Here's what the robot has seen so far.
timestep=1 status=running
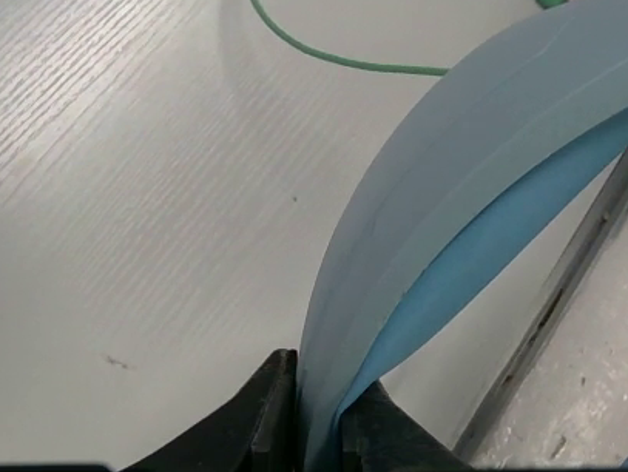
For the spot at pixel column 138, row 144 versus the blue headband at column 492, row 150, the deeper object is the spot at pixel column 138, row 144.
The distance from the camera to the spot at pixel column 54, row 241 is 30 cm.
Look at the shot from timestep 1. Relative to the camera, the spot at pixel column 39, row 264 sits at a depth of 29 cm.
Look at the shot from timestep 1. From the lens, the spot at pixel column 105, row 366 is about 30 cm away.
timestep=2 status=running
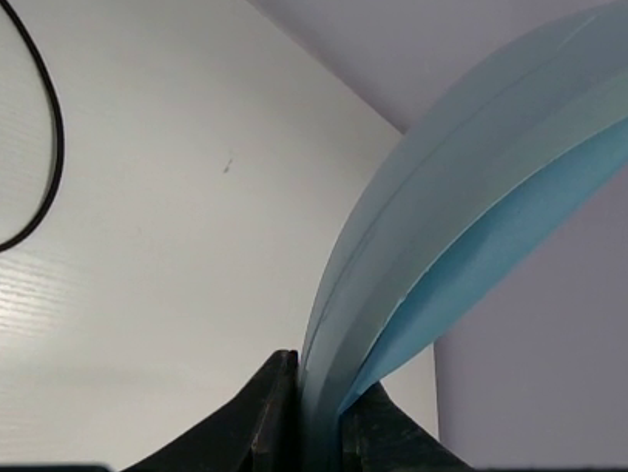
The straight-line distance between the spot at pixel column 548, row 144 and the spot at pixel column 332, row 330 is 5 cm.
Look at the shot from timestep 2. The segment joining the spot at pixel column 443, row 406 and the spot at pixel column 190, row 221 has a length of 53 cm.
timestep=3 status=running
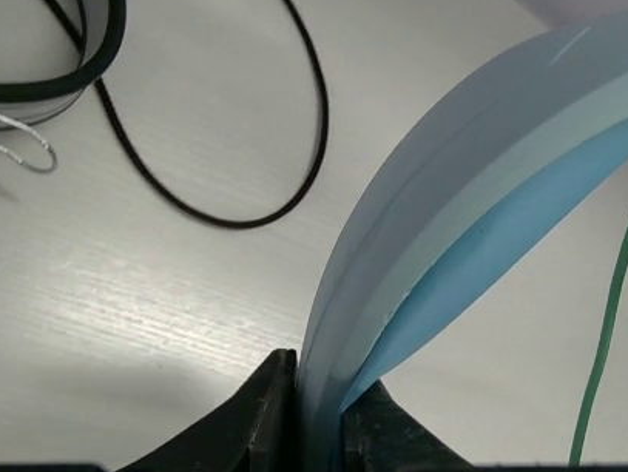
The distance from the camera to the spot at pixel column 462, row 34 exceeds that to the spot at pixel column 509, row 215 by 40 cm.
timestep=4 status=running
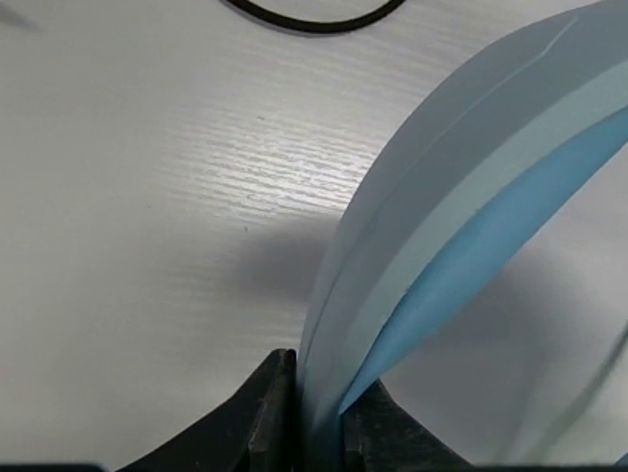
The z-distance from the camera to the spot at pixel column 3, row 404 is 20 cm.
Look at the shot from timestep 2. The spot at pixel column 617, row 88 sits 9 cm from the camera.
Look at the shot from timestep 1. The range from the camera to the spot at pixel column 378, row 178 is 11 cm.
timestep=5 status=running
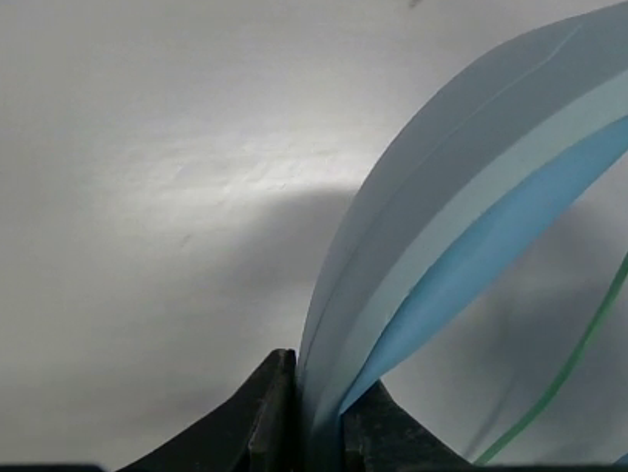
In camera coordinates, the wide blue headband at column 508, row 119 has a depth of 9 cm.
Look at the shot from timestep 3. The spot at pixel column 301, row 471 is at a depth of 11 cm.
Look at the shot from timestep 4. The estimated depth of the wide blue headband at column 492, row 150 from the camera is 9 cm.
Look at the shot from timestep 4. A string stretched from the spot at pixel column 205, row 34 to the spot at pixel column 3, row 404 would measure 15 cm.
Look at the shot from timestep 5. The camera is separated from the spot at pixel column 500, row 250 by 11 cm.
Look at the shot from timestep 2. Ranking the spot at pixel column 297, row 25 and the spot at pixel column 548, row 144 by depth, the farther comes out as the spot at pixel column 297, row 25.
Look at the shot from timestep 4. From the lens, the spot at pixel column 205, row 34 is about 23 cm away.
